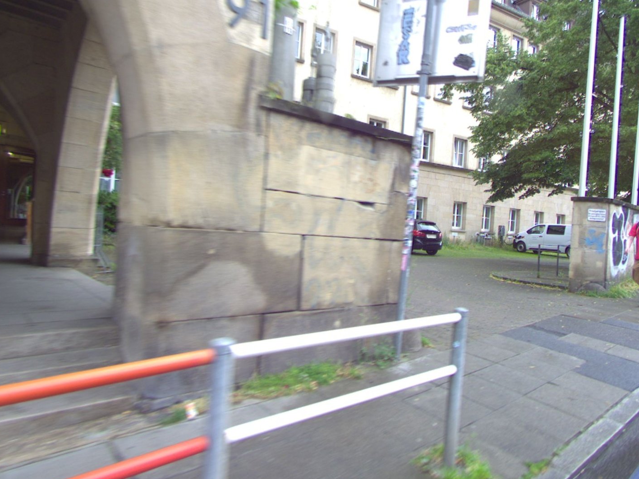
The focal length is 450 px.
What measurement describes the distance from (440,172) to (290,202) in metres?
25.1

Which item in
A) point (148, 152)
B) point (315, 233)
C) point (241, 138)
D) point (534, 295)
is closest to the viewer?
point (148, 152)

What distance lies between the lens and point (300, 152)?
3.67m

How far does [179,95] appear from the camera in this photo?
2965 millimetres

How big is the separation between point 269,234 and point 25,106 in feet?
17.5

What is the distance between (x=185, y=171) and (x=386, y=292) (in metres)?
5.88

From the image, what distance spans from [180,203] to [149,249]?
36 centimetres

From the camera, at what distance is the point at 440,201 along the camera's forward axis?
2743 centimetres

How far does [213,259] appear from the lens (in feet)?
10.5

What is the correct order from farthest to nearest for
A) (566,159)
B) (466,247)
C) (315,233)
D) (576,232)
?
1. (466,247)
2. (566,159)
3. (576,232)
4. (315,233)

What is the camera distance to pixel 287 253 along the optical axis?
3.65 metres

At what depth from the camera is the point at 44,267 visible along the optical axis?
6252 mm

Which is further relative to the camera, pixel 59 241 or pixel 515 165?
pixel 515 165

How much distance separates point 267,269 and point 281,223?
0.37 meters

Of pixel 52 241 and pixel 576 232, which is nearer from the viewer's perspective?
pixel 52 241

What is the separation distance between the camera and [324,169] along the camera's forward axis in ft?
12.5

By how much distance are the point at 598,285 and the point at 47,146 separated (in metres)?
10.1

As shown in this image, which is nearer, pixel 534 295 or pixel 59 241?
pixel 59 241

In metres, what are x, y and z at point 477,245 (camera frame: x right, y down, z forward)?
(9.71, 0.37, 27.63)

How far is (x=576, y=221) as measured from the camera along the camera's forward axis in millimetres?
9211

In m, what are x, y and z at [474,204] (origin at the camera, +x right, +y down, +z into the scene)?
(10.02, -2.17, 29.00)

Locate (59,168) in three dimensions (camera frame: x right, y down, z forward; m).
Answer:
(-3.76, -0.98, 6.39)

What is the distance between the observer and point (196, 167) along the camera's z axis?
3079 millimetres
